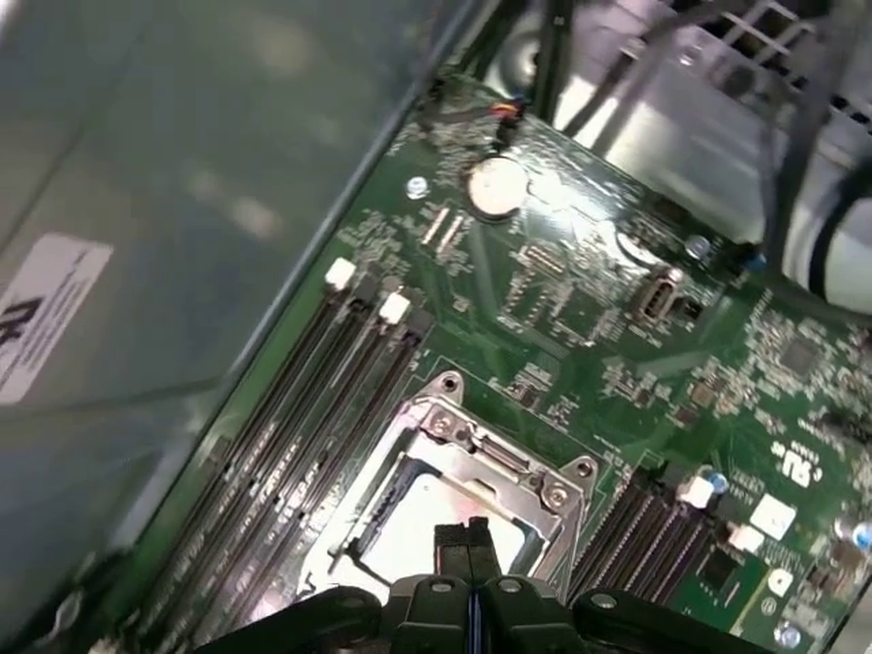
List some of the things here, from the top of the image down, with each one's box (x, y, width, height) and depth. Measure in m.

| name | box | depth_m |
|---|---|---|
| black cable | [763, 0, 105, 272] | 0.120 |
| black cable | [530, 0, 45, 124] | 0.197 |
| black cable | [429, 106, 64, 18] | 0.190 |
| green motherboard | [102, 114, 770, 539] | 0.190 |
| black cable | [808, 158, 64, 142] | 0.198 |
| black cable | [763, 270, 109, 58] | 0.178 |
| black memory slot | [142, 289, 235, 349] | 0.186 |
| black memory slot | [143, 292, 203, 314] | 0.187 |
| black memory slot | [181, 324, 207, 315] | 0.185 |
| black memory slot | [568, 480, 79, 120] | 0.185 |
| black memory slot | [601, 499, 69, 91] | 0.185 |
| black memory slot | [634, 507, 62, 94] | 0.185 |
| black memory slot | [651, 520, 60, 84] | 0.184 |

